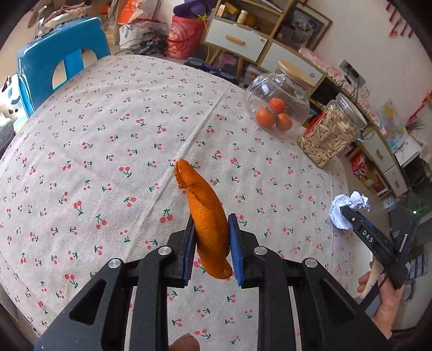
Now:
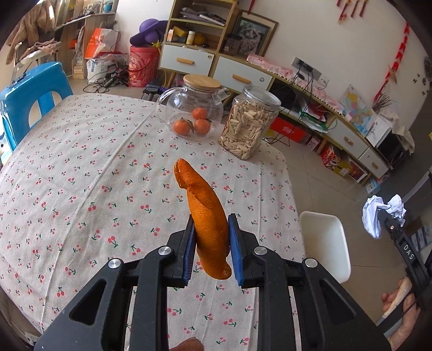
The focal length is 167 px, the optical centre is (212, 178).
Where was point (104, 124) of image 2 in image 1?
[166, 95]
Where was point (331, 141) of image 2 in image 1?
[364, 150]
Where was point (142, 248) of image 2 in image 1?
hidden
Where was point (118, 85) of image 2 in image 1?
[155, 54]
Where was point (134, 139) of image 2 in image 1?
[213, 122]
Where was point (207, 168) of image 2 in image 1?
[293, 173]
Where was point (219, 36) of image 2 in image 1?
[272, 22]
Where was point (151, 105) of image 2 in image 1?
[222, 82]
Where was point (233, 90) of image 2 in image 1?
hidden
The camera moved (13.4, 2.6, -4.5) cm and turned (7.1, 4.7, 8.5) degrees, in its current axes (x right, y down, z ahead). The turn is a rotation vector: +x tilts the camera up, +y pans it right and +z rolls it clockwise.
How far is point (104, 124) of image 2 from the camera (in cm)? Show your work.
In image 1: (166, 95)
Lens distortion: too large to triangulate
Depth: about 32.4 cm
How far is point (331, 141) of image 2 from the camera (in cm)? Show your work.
In image 1: (364, 150)
Lens distortion: too large to triangulate
Depth: about 105.2 cm
